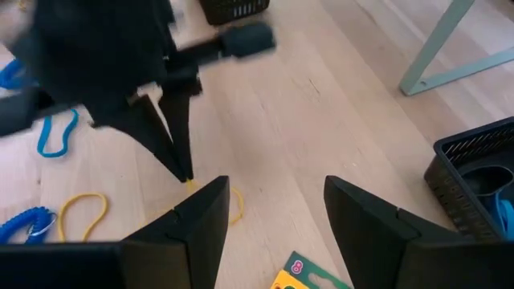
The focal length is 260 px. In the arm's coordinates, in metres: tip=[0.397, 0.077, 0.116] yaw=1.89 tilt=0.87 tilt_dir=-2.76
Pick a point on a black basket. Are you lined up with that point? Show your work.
Black basket: at (486, 140)
Spot straight below the gripper: (279, 239)
Gap right in the image ≈ 0.180 m
Gap up in the image ≈ 0.073 m
Image right, in the arm's axes = (cos(yaw), sin(yaw)) = (cos(1.89), sin(1.89)) = (-0.314, 0.949)
Image up, in the arm's axes = (-sin(yaw), cos(yaw)) = (-0.949, -0.314)
Move = gap right × image right + gap up × image up = 0.180 × (-0.314, 0.949) + 0.073 × (-0.949, -0.314) = (-0.126, 0.148) m
New position = tip + move = (0.397, 0.077) + (-0.126, 0.148) = (0.271, 0.225) m
Length of the move = √((-0.126)² + 0.148²) = 0.194 m
Lined up (within 0.02 m)? 0.194 ≥ 0.02, so no
